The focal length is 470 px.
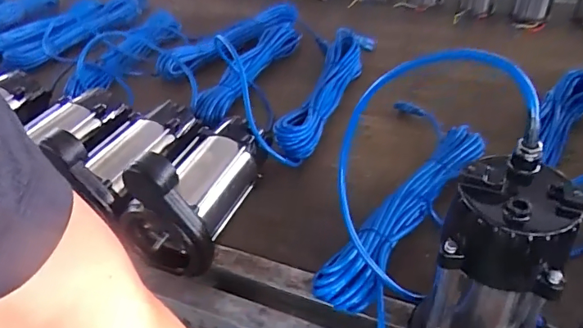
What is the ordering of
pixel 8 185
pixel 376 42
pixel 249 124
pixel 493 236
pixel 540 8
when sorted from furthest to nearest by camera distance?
pixel 540 8 → pixel 376 42 → pixel 249 124 → pixel 493 236 → pixel 8 185

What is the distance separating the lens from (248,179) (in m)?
0.68

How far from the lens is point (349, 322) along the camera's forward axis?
56.7 cm

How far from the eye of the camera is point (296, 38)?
0.98 m

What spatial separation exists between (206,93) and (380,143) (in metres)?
0.30

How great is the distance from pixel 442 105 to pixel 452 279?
508 mm

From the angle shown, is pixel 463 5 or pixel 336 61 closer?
pixel 336 61

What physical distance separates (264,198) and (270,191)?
0.050 feet

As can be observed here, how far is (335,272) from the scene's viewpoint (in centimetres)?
51.4

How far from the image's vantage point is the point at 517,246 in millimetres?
328

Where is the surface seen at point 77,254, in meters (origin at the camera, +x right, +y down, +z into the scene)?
(-0.098, 0.041, 0.216)

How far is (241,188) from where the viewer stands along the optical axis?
66.5 centimetres

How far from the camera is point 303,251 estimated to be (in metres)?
0.61

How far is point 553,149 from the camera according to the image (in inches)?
28.51

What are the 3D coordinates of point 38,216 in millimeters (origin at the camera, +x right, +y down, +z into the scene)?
(-115, 24, 215)

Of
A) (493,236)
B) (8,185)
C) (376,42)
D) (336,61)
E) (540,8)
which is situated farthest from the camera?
(540,8)

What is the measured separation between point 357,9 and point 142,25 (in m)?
0.57

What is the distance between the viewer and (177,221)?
20.98 inches

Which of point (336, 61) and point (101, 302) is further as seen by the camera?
point (336, 61)

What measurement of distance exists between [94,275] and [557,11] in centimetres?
115.9

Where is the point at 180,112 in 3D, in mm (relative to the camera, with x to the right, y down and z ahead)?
(-162, -75, 690)

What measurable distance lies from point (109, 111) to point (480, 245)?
1.904ft
